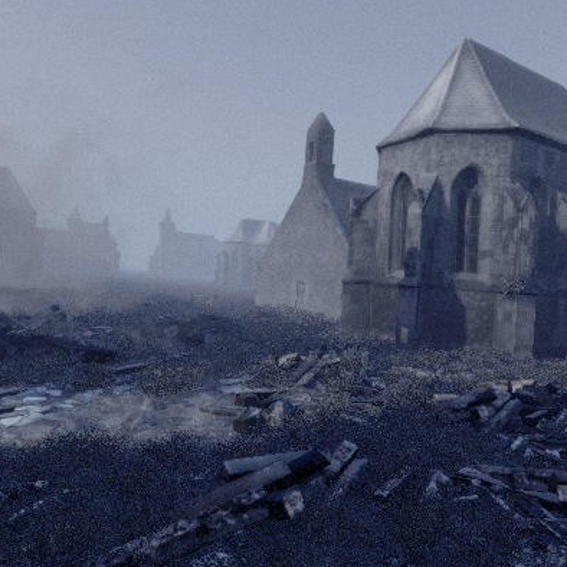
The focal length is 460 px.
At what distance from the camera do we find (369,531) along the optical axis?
153 inches

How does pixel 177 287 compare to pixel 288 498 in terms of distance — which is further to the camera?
pixel 177 287

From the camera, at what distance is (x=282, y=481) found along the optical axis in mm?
4442

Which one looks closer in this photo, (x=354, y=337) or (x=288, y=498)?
(x=288, y=498)

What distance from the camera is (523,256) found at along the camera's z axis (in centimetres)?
1309

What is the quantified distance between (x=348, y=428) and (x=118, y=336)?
9852mm

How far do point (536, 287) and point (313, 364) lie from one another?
936 cm

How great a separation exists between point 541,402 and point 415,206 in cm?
784

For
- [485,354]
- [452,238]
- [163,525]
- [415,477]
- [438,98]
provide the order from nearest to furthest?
[163,525] < [415,477] < [485,354] < [452,238] < [438,98]

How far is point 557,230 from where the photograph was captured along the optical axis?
15155 millimetres

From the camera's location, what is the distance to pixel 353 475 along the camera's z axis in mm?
4553

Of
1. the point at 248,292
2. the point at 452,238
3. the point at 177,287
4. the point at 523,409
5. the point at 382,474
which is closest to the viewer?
the point at 382,474

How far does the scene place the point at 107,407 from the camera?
26.6 ft

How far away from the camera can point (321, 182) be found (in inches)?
1148

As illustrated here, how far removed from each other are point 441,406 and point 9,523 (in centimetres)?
571

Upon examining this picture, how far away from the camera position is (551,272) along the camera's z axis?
50.0 feet

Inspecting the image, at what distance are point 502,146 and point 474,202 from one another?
6.67 feet

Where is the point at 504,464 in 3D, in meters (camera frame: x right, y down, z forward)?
(2.85, 2.31, 5.61)

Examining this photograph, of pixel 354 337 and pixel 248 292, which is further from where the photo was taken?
pixel 248 292

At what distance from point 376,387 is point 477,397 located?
8.08 feet

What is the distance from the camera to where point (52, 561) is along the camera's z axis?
11.9 feet

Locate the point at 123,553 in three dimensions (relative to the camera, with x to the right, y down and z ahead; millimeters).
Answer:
(-1112, 1934, 3607)

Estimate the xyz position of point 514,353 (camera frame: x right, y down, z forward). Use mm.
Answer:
(6954, 2086, 12971)
